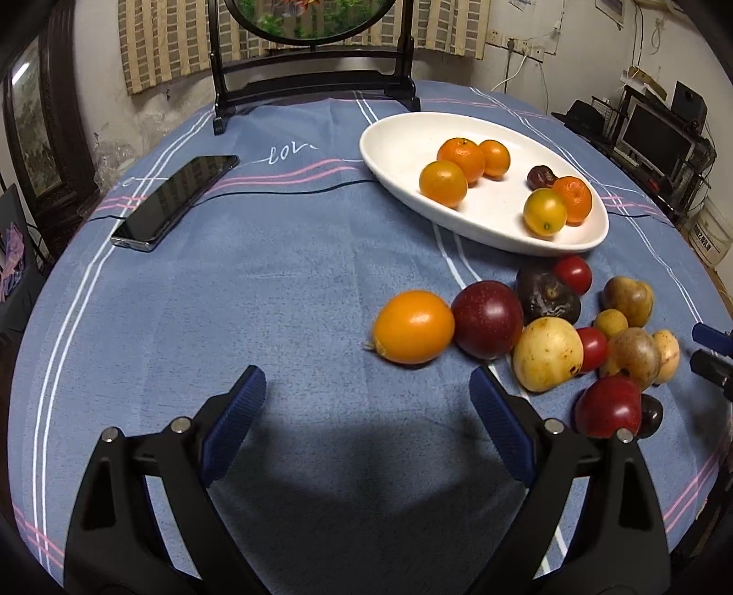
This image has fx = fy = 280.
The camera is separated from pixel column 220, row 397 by 84 mm.
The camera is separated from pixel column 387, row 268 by 175 mm.
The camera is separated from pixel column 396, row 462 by 105 mm.
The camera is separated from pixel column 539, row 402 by 121 mm.
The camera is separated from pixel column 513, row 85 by 906 mm.
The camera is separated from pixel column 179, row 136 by 333 mm.
